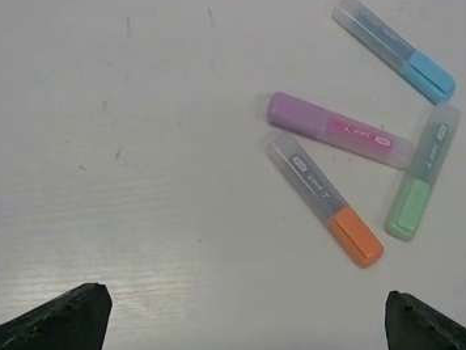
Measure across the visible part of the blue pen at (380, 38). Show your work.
Real span ≈ 11.6 cm
Edge pixels: (339, 4), (450, 96)
Span in the image = √((450 − 339)² + (96 − 4)²) = 144 px
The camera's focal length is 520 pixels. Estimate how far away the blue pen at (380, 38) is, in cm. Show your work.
Distance = focal length × real span ÷ span in the image = 520 × 11.6 ÷ 144 = 41.9 cm
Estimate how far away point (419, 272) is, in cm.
39.4
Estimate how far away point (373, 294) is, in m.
0.39
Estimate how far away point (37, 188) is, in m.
0.36
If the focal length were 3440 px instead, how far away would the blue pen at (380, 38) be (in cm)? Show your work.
Distance = focal length × real span ÷ span in the image = 3440 × 11.6 ÷ 144 = 277.1 cm
